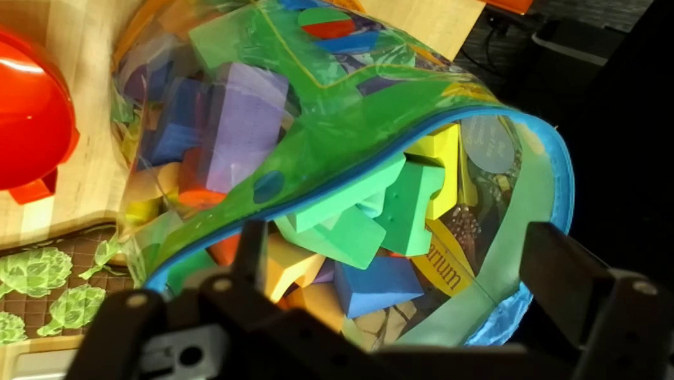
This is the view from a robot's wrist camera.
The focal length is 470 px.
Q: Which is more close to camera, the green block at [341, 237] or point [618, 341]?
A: Between the green block at [341, 237] and point [618, 341], the one that comes first in depth is point [618, 341].
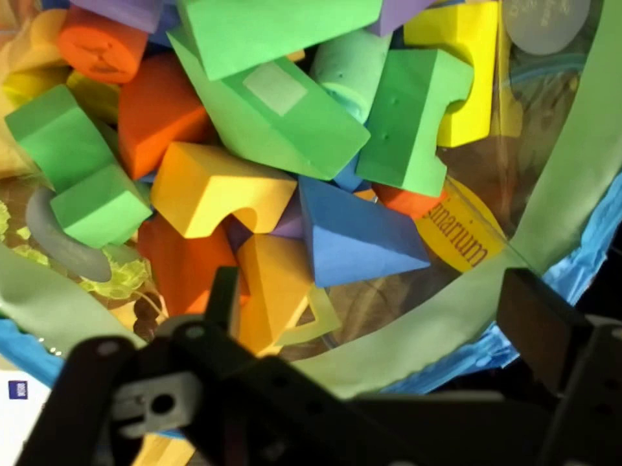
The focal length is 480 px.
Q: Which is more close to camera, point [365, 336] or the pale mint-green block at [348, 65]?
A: Between point [365, 336] and the pale mint-green block at [348, 65], the one that comes first in depth is the pale mint-green block at [348, 65].
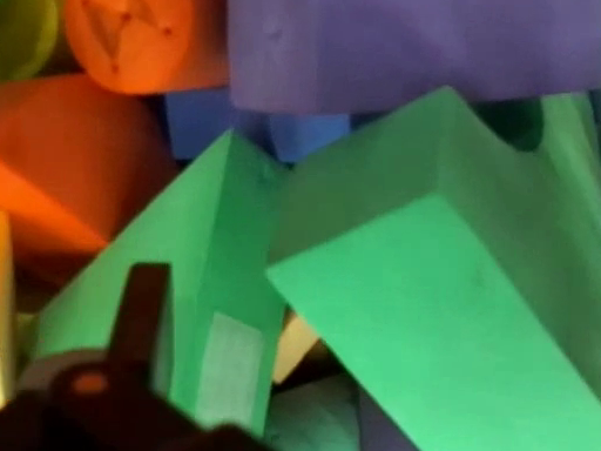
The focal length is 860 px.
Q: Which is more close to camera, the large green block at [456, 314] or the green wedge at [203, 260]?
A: Between the large green block at [456, 314] and the green wedge at [203, 260], the one that comes first in depth is the large green block.
